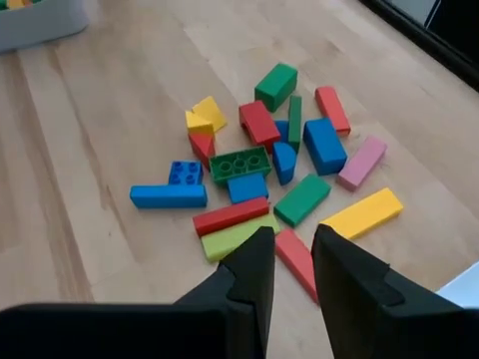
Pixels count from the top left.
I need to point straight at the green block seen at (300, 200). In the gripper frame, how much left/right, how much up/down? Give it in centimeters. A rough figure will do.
right by 3 centimeters, then down by 8 centimeters

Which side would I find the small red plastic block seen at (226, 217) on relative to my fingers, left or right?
left

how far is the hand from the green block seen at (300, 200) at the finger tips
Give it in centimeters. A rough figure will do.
23 centimeters

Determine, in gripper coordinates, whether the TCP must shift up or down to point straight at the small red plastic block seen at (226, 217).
down

